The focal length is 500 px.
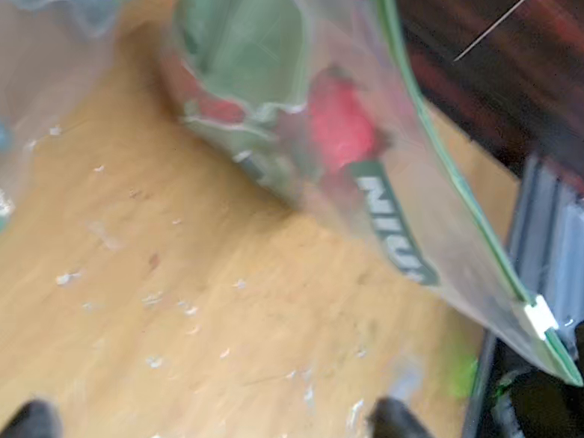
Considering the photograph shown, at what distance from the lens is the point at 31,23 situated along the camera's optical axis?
0.37 meters

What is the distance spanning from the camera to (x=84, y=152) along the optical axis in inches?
14.51

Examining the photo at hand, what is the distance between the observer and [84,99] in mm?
386

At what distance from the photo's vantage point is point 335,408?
0.41 m

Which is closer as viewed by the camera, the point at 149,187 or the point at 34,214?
the point at 34,214

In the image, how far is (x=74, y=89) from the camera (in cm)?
38.3

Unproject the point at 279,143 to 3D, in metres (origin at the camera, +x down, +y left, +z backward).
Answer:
(-0.047, 0.009, -0.326)

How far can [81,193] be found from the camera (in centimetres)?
35.5

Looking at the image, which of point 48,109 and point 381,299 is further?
point 381,299

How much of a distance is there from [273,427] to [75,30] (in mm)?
329

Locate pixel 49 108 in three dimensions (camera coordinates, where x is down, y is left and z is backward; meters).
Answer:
(-0.081, 0.192, -0.366)

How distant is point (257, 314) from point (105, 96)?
8.16 inches

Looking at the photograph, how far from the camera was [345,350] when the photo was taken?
431mm

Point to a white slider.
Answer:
(538, 312)

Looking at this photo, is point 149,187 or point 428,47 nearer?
point 149,187

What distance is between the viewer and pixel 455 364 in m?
0.49

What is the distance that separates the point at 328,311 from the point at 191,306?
0.393 feet

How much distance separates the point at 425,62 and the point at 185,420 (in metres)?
0.49
